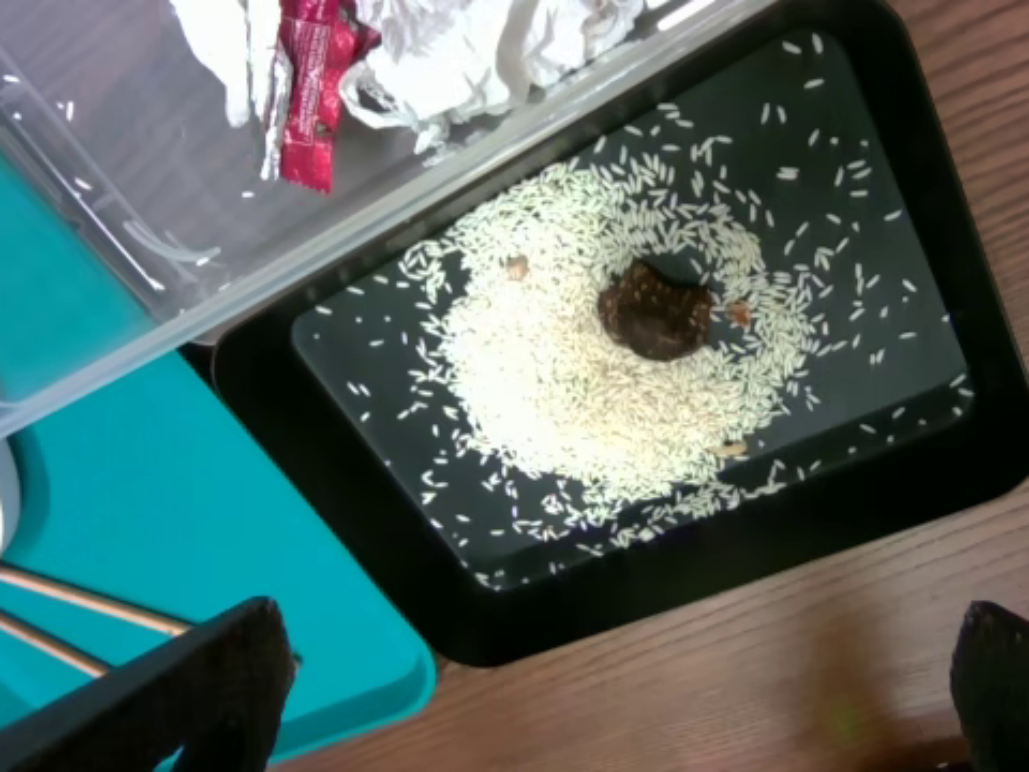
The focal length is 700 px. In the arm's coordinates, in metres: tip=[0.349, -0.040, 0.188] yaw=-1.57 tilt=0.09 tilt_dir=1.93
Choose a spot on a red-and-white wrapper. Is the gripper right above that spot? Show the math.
Red-and-white wrapper: pixel (316, 33)
Spot straight below the gripper: (662, 253)
Error right in the image ~ -0.108 m
Error up in the image ~ 0.075 m
Image right, in the arm's axes = (cos(yaw), sin(yaw)) = (cos(-1.57), sin(-1.57)) = (0.001, -1.000)
Image up, in the arm's axes = (-sin(yaw), cos(yaw)) = (1.000, 0.001)
Move = error right * image right + error up * image up = -0.108 * (0.001, -1.000) + 0.075 * (1.000, 0.001) = (0.075, 0.108) m
Goal = tip + move = (0.349, -0.040) + (0.075, 0.108) = (0.424, 0.068) m
Length of the move = sqrt(0.075**2 + 0.108**2) = 0.131 m
Lined up (within 0.02 m)? 0.131 >= 0.02, so no
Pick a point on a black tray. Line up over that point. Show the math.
Black tray: pixel (897, 485)
Spot straight below the gripper: (662, 253)
Error right in the image ~ 0.100 m
Error up in the image ~ -0.091 m
Image right, in the arm's axes = (cos(yaw), sin(yaw)) = (cos(-1.57), sin(-1.57)) = (0.001, -1.000)
Image up, in the arm's axes = (-sin(yaw), cos(yaw)) = (1.000, 0.001)
Move = error right * image right + error up * image up = 0.100 * (0.001, -1.000) + (-0.091) * (1.000, 0.001) = (-0.091, -0.100) m
Goal = tip + move = (0.349, -0.040) + (-0.091, -0.100) = (0.258, -0.140) m
Length of the move = sqrt((-0.091)**2 + (-0.100)**2) = 0.135 m
Lined up already (within 0.02 m)? 0.135 >= 0.02, so no
